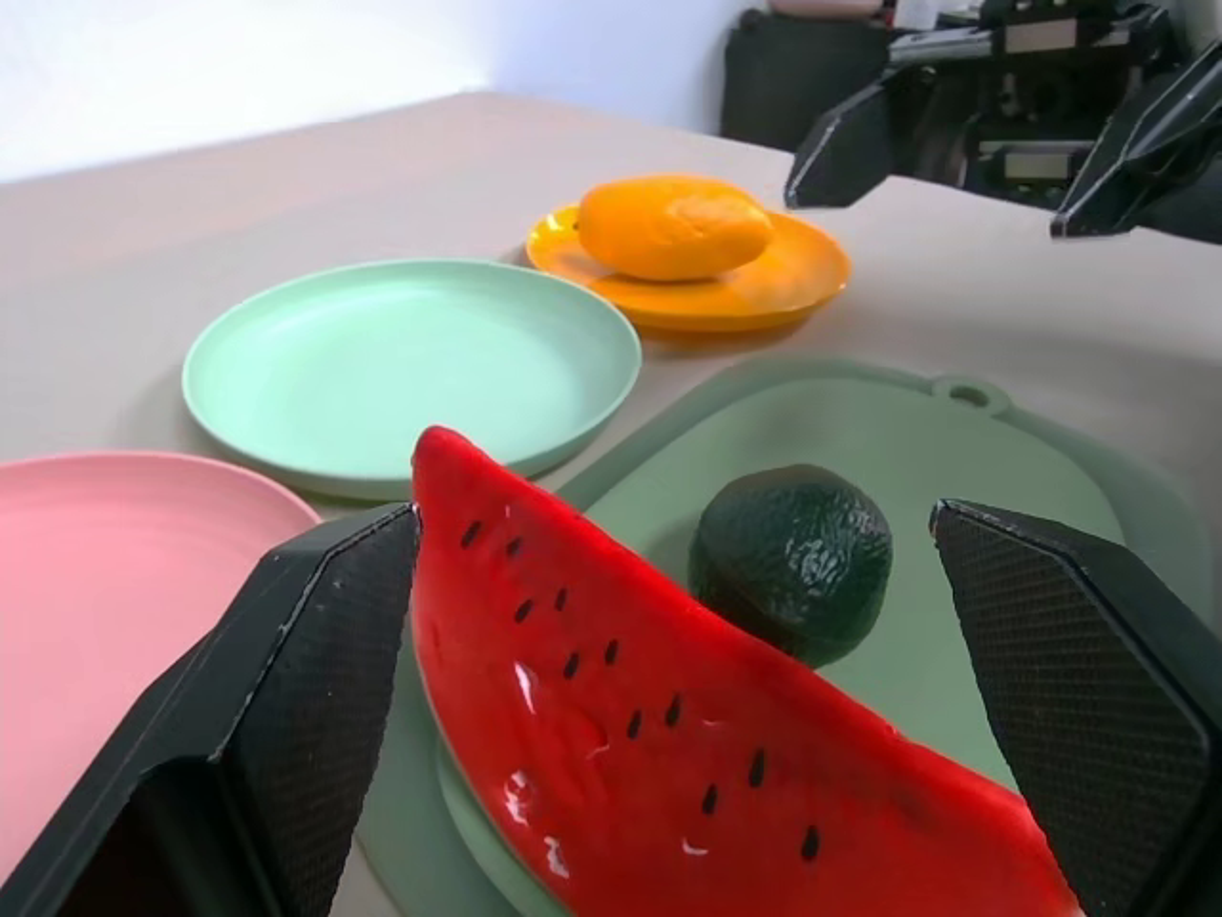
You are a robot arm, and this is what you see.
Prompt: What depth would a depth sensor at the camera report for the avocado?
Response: around 19.6 cm

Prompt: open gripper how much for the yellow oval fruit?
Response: around 5.8 cm

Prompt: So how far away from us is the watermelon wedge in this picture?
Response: around 13.9 cm

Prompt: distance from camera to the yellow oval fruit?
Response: around 41.4 cm

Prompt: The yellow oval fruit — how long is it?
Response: around 11.0 cm

